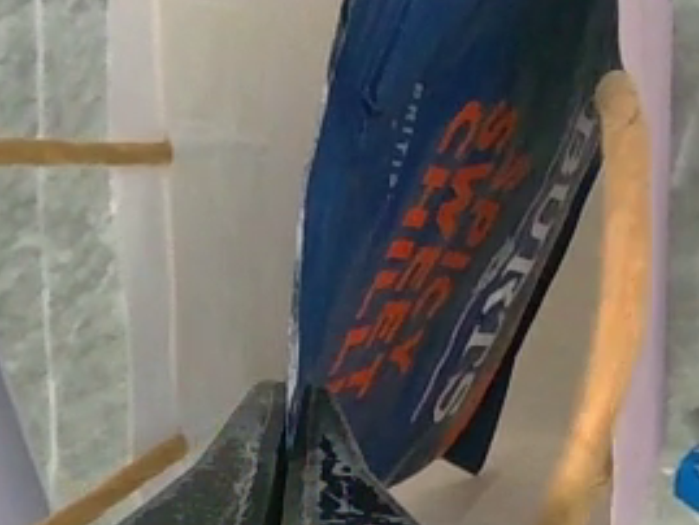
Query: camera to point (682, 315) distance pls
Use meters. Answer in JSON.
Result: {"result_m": 0.346}
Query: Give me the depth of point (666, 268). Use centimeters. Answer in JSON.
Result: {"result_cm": 34.7}
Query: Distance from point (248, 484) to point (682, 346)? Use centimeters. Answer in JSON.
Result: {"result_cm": 27.6}
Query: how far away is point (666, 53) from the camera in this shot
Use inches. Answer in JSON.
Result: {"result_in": 13.1}
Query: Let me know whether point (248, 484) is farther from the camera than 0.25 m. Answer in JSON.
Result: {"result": false}
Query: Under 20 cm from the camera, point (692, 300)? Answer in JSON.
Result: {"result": false}
